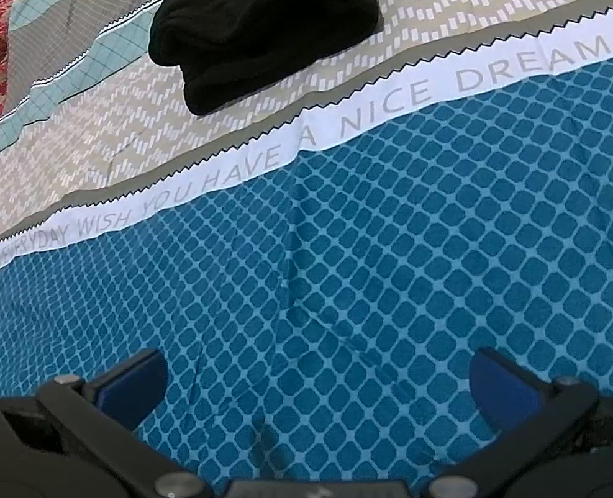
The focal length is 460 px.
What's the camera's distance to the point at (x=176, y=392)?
20.1 cm
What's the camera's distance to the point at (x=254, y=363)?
18.9 cm
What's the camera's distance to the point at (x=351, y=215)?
20.6 cm
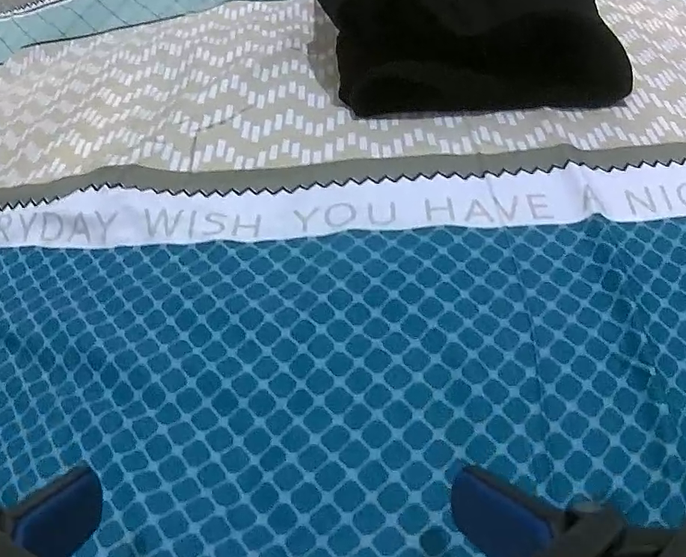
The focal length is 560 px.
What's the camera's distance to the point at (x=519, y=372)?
18.9 cm
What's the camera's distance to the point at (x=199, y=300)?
22.4 cm
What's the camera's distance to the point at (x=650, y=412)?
17.0 cm
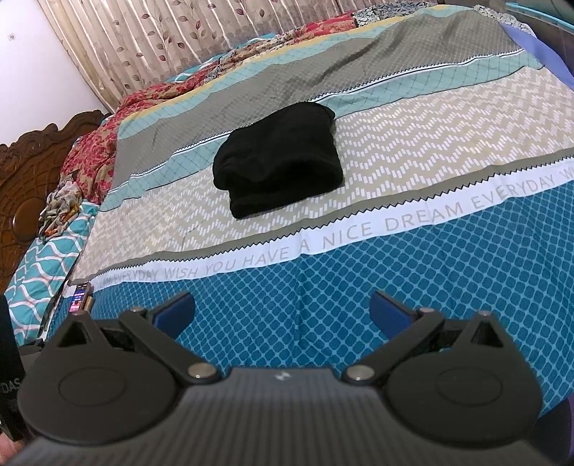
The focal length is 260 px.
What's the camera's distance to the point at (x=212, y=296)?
29.1 cm
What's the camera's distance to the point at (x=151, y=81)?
109.2 cm
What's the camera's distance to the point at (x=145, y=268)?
37.3 cm
